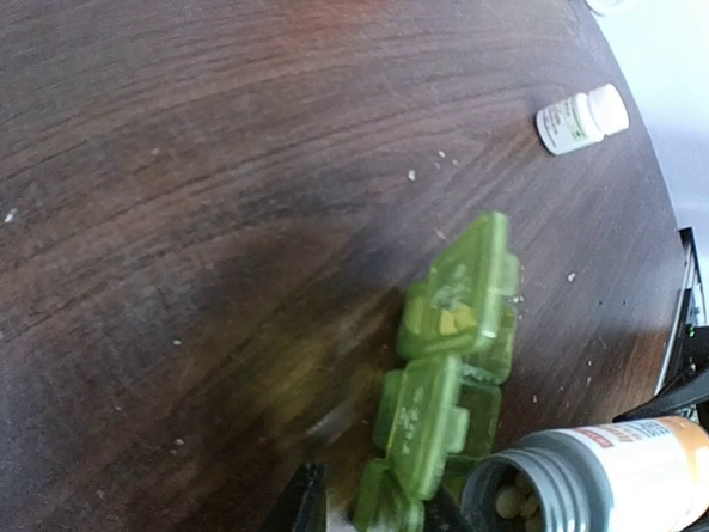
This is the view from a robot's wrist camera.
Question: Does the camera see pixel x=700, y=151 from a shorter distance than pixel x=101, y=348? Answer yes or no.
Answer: no

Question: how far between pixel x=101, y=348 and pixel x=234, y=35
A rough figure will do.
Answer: 4 inches

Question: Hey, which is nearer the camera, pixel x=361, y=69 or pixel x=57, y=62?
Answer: pixel x=57, y=62

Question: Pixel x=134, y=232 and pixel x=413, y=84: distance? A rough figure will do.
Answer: 5 inches

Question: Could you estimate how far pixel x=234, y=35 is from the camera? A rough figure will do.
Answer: 5 inches

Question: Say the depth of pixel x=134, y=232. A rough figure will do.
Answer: 4 inches

